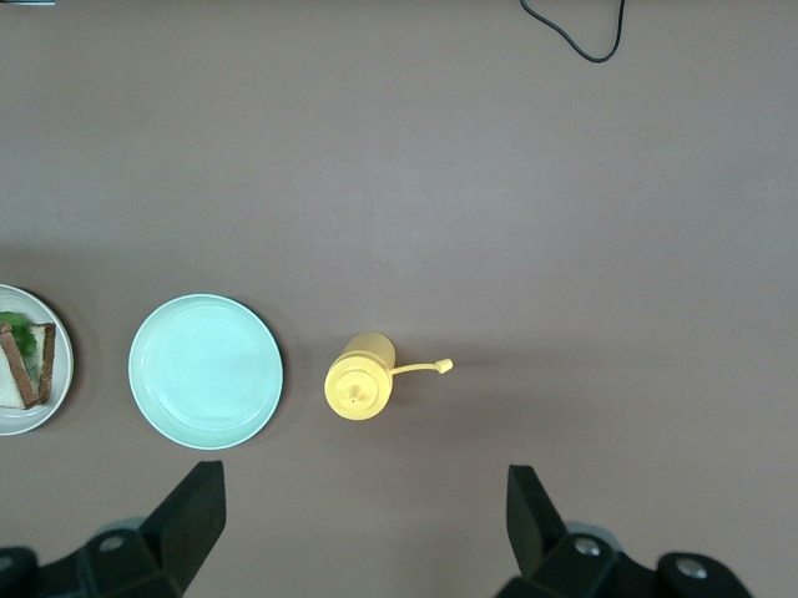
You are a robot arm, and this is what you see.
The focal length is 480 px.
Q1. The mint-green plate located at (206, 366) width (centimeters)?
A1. Around 19.7 cm.

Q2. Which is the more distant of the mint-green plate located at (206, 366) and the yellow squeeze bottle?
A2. The mint-green plate.

